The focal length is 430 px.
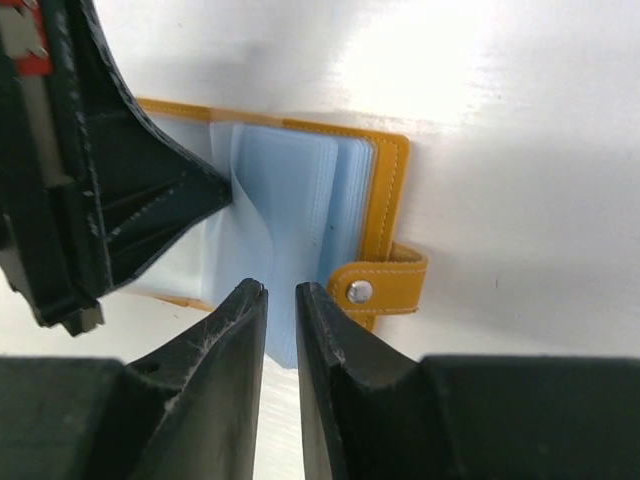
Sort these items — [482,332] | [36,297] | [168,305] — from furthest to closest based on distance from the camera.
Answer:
[168,305], [482,332], [36,297]

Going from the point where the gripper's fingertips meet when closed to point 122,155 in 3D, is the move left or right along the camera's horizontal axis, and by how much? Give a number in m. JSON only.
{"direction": "left", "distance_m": 0.053}

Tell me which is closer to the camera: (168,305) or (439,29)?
(439,29)

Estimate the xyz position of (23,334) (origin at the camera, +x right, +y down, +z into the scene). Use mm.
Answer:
(-204, 65, 280)

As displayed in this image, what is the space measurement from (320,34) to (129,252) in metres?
0.121

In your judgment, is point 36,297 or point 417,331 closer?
point 36,297

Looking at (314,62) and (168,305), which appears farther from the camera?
(168,305)

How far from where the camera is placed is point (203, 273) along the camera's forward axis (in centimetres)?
21.3

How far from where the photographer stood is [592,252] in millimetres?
175

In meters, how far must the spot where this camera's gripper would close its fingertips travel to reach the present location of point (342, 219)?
0.041

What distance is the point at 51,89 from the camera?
0.315ft

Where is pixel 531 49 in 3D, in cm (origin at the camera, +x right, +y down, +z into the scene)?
(7.8, -7.1, 16.5)

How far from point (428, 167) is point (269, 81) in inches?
3.19

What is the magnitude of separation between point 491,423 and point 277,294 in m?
0.164

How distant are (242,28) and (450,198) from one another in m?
0.120

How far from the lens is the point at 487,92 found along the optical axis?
0.172m

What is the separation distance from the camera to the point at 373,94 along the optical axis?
0.184 m

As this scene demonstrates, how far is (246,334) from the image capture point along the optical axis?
103 millimetres

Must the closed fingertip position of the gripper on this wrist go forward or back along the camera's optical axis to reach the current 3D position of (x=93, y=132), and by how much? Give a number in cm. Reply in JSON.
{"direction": "back", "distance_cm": 2.0}

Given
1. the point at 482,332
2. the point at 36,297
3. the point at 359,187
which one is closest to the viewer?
the point at 36,297

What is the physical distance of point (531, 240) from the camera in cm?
18.0

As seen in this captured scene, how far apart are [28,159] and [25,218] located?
0.051 ft

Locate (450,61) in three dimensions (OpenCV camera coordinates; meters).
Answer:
(0.051, -0.071, 0.174)

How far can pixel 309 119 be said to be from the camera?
19.4 cm

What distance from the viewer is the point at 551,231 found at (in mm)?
177

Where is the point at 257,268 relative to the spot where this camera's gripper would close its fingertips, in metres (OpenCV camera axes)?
(-0.014, -0.005, 0.047)
